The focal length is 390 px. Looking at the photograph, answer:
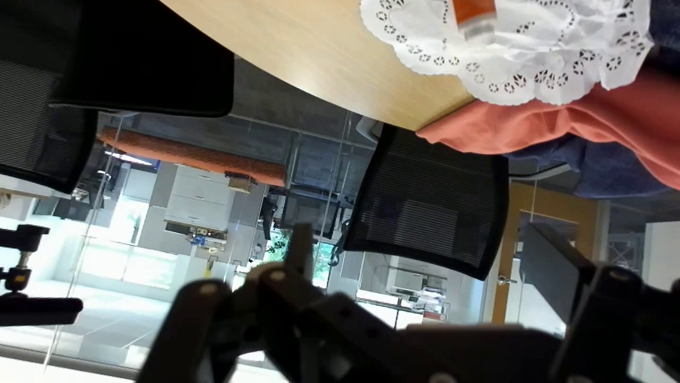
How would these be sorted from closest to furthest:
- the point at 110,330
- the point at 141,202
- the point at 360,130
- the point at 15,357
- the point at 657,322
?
1. the point at 657,322
2. the point at 360,130
3. the point at 15,357
4. the point at 110,330
5. the point at 141,202

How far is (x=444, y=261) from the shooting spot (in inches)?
46.82

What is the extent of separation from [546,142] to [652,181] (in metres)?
0.140

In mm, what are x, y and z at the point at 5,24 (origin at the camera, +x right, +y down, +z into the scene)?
(-997, -494, 1155)

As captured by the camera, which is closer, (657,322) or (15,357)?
(657,322)

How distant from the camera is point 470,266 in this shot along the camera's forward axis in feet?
3.902

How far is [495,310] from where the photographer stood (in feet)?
12.829

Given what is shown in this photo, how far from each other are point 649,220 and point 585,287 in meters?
4.872

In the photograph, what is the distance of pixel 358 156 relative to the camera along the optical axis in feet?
13.746

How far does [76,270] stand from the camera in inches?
178.42

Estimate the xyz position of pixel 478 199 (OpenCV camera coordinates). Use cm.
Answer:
(40.9, 2.3, 117.5)

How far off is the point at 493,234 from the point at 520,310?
3.247 metres

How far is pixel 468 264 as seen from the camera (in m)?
1.188

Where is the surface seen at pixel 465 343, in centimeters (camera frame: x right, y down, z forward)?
(2.8, 3.5, 9.0)

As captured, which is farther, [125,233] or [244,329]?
[125,233]

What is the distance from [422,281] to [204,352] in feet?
14.934

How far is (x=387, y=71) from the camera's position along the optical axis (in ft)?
1.535

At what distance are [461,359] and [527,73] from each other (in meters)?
0.376

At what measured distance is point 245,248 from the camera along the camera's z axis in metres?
4.679

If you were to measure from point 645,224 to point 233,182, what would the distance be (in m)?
4.164

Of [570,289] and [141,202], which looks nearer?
[570,289]

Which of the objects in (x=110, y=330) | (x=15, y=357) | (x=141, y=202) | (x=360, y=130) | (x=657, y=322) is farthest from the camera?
(x=141, y=202)

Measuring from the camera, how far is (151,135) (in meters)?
3.727
